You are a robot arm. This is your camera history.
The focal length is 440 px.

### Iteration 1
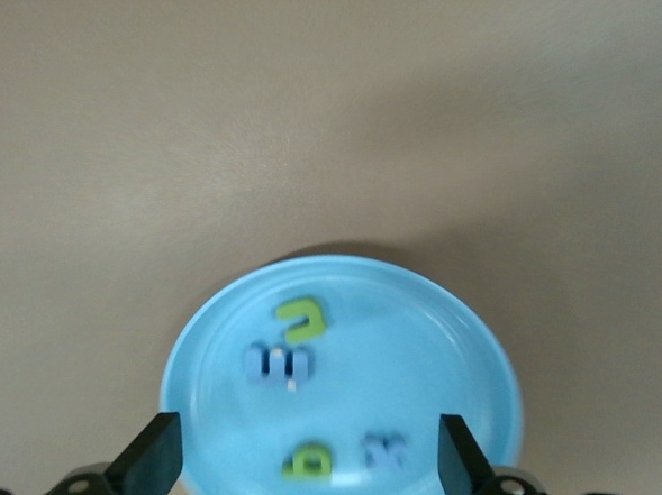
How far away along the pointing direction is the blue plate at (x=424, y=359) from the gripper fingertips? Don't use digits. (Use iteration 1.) Nine centimetres

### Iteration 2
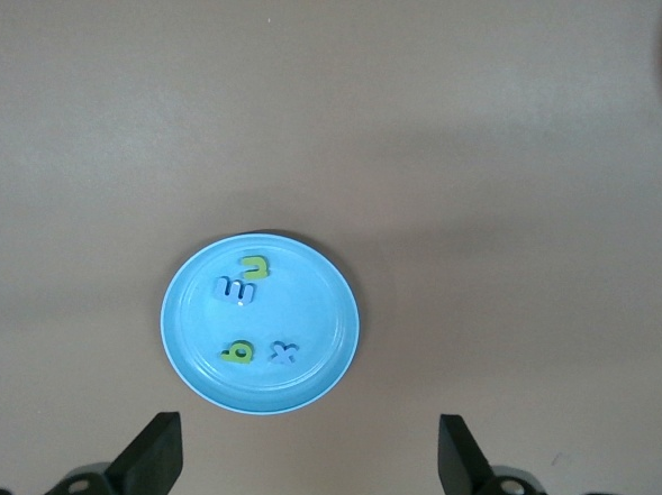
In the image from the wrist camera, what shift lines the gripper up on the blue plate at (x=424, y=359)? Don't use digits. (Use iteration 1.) Six centimetres to the right; one centimetre up
